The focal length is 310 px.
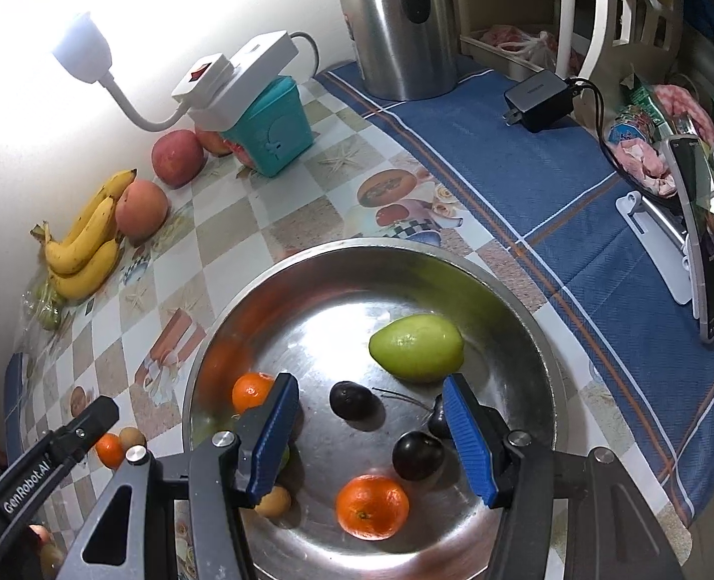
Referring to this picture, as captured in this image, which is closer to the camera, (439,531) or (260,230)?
(439,531)

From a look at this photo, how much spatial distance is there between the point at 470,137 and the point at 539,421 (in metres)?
0.260

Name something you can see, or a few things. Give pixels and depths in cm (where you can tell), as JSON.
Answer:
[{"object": "box", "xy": [274, 131], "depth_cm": 26.1}, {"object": "metal bowl", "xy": [545, 337]}, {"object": "large pear-shaped fruit", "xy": [417, 347], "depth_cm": 16.1}, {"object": "kettle", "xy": [399, 23]}, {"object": "power strip", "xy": [241, 81], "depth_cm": 20.0}, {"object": "charger", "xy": [540, 98], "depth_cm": 21.9}]

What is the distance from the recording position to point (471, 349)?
18.2 centimetres

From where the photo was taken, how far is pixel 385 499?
0.133 m

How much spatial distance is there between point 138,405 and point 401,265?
0.272 meters

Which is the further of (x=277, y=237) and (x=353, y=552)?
(x=277, y=237)

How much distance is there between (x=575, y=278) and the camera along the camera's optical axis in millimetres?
184

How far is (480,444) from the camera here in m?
0.070

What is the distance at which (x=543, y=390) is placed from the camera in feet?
0.452

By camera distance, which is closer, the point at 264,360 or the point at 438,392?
the point at 438,392

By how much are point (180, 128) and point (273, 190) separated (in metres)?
0.217

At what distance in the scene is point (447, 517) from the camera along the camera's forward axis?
14.2cm

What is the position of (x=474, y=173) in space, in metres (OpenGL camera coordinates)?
(0.103, 0.104, -0.244)

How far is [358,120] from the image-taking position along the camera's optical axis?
31.1 centimetres

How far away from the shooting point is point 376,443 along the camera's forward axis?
0.174 metres

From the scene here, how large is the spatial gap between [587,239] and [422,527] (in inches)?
9.53

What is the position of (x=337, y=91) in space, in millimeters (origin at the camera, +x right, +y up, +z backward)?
(-29, 272, -356)
